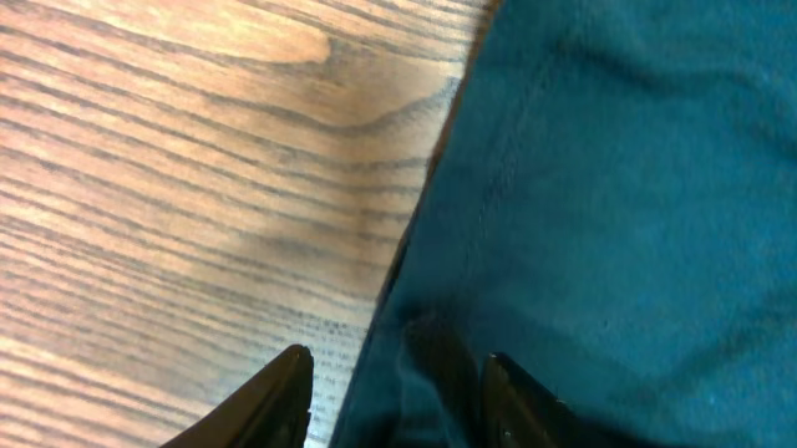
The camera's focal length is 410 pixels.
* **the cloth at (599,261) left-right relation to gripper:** Right.
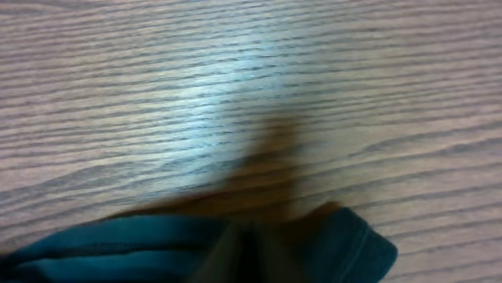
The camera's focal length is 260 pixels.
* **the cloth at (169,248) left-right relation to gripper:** Left.
